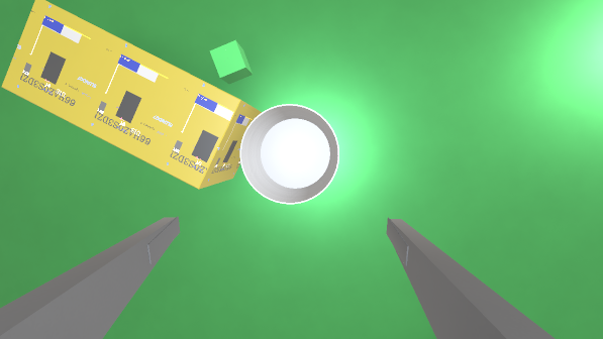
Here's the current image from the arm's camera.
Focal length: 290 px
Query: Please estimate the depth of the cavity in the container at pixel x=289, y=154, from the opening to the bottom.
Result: 5.9 centimeters
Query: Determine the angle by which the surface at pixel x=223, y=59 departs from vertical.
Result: 90°
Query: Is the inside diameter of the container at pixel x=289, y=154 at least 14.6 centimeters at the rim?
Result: No
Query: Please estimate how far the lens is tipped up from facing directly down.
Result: 6°
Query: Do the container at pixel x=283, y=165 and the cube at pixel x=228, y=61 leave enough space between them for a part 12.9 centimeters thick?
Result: No
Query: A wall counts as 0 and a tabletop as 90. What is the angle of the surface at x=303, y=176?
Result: 90°
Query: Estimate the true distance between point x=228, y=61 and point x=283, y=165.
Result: 13.2 centimeters
